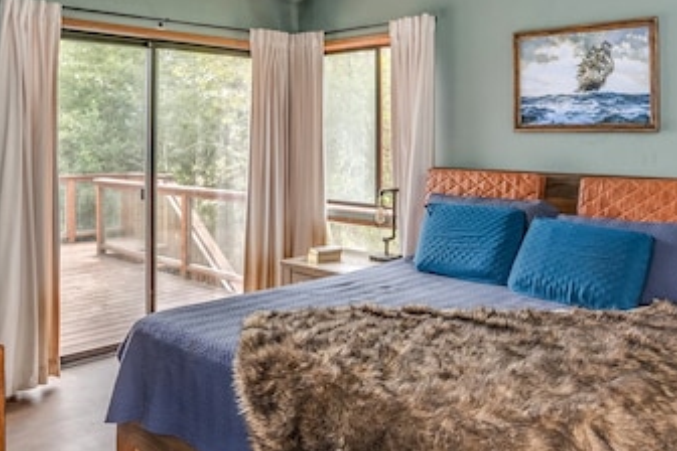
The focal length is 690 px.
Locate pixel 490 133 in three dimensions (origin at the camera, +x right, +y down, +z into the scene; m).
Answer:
(0.89, -0.54, 4.00)

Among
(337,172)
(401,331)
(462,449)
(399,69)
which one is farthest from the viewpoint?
(337,172)

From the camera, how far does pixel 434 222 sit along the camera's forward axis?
12.1 feet

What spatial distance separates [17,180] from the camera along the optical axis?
3729 millimetres

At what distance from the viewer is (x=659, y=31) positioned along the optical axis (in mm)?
3242

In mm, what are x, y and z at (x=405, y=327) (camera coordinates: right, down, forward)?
(243, 361, 2447)

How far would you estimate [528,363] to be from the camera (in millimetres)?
2033

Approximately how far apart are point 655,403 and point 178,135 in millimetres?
3513

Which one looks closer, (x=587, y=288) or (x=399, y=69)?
(x=587, y=288)

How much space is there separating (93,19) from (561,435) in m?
3.55

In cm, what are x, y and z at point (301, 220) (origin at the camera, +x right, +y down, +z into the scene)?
(-25, -4, 491)

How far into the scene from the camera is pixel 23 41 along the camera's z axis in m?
3.73

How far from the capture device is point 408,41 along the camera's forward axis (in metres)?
4.19

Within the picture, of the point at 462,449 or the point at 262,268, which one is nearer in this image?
the point at 462,449

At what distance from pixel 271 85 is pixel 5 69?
1.65 meters

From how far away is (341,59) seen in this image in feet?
16.3

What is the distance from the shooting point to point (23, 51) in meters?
3.73

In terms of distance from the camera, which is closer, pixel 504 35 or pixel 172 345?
pixel 172 345

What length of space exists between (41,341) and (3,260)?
50 centimetres

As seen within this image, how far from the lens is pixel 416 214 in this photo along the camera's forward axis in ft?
13.9

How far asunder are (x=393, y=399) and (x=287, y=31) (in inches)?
151

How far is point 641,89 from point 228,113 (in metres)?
2.70

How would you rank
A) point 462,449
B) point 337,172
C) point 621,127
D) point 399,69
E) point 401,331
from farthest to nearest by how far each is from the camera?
1. point 337,172
2. point 399,69
3. point 621,127
4. point 401,331
5. point 462,449
